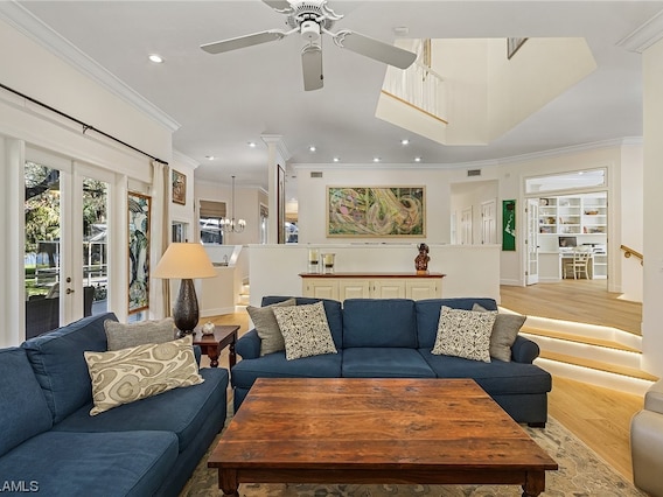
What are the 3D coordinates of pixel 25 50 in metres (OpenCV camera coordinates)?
(-2.33, -1.51, 2.76)

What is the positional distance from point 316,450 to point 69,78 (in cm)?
370

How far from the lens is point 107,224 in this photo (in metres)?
4.07

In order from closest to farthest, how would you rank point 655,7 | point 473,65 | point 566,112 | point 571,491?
point 571,491, point 655,7, point 566,112, point 473,65

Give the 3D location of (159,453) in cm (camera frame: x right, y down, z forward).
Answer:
(-75, 90, 158)

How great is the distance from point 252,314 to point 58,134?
228 cm

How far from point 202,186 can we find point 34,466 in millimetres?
9163

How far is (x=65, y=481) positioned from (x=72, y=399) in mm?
715

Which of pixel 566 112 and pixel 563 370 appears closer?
pixel 563 370

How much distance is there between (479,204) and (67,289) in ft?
27.0

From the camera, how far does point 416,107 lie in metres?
5.78

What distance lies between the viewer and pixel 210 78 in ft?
12.6

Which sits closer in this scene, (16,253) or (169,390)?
(169,390)

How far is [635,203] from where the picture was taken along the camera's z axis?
6107 mm

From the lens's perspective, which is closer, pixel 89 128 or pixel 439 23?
pixel 439 23

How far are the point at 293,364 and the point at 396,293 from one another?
2.37 metres

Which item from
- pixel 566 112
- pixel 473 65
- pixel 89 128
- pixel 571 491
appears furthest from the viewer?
pixel 473 65

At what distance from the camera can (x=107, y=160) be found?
12.5ft

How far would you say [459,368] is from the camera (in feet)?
8.75

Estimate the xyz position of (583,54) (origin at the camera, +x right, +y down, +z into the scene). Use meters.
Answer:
(2.80, -2.16, 3.97)

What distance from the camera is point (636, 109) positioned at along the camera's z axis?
15.7 feet

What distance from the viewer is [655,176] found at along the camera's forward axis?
3.01 m

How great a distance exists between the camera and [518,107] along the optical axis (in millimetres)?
5416
